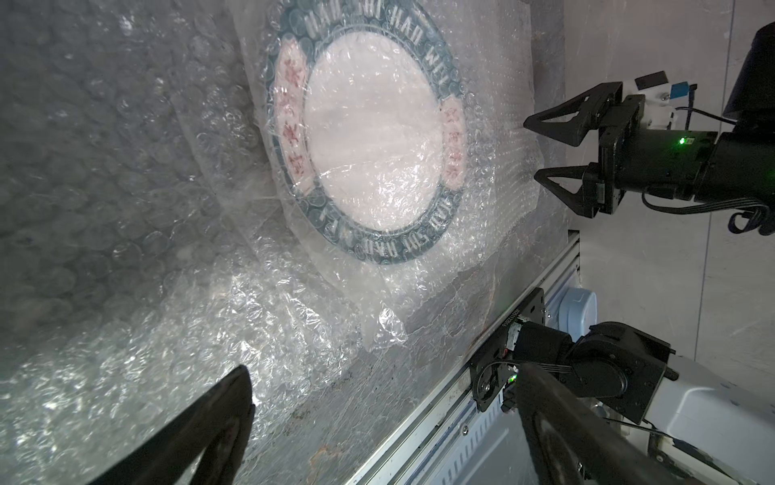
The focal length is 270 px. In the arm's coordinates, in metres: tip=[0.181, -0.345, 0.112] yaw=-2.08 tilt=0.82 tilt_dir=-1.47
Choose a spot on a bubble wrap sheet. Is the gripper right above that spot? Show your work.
Bubble wrap sheet: at (162, 278)
Where the gripper would land: (284, 320)
Offset right in the picture ~ -0.056 m
Offset up in the picture ~ 0.031 m
Picture right, in the arm's axes = (cos(yaw), sin(yaw)) = (cos(-2.08), sin(-2.08)) = (-0.487, -0.873)
Picture up, in the arm's axes = (-sin(yaw), cos(yaw)) = (0.873, -0.487)
Move = offset right * picture right + offset up * picture up = -0.056 * (-0.487, -0.873) + 0.031 * (0.873, -0.487) = (0.054, 0.034) m
New position = tip + move = (0.181, -0.345) + (0.054, 0.034) = (0.235, -0.311) m
Length of the move = sqrt(0.054**2 + 0.034**2) = 0.064 m
Lined up (within 0.02 m)? 0.064 >= 0.02, so no
